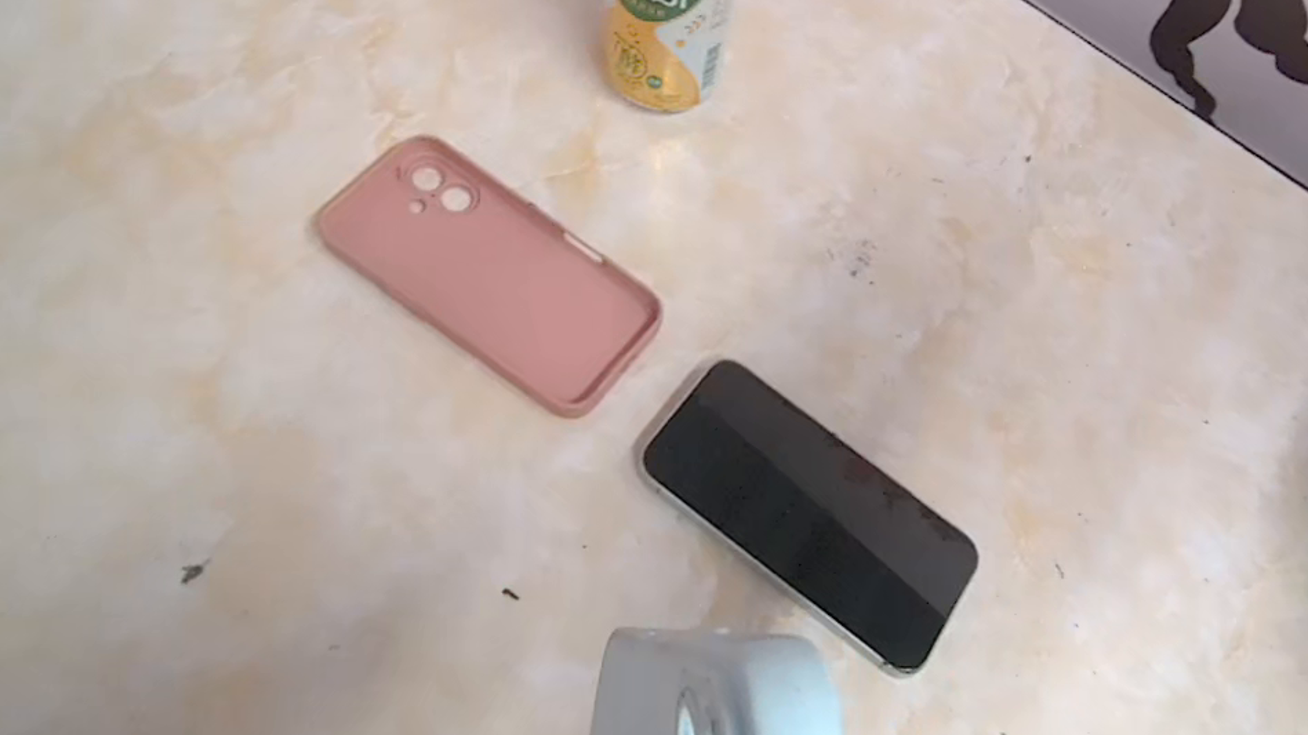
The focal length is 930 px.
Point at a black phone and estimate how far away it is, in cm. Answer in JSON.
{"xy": [807, 515], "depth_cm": 40.7}
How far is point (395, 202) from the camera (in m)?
0.439
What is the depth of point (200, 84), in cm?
44.9
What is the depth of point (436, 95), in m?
0.478
